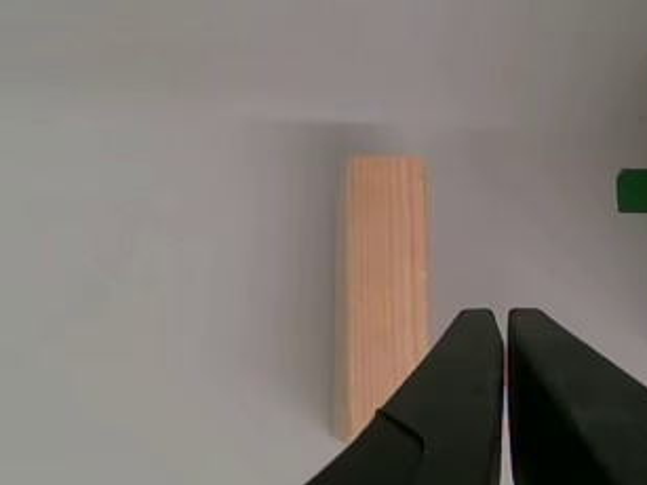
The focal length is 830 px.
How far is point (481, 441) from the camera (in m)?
0.068
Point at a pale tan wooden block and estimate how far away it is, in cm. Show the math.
Location: (386, 226)
Edges: (337, 297), (426, 299)
Apparent size = √((426 - 337)² + (299 - 297)²) = 89 px
True size ≈ 3.8 cm
Distance from the camera = focal length · true size / apparent size = 830 · 3.8 / 89 = 35.4 cm
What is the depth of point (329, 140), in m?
0.424
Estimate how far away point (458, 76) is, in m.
0.446
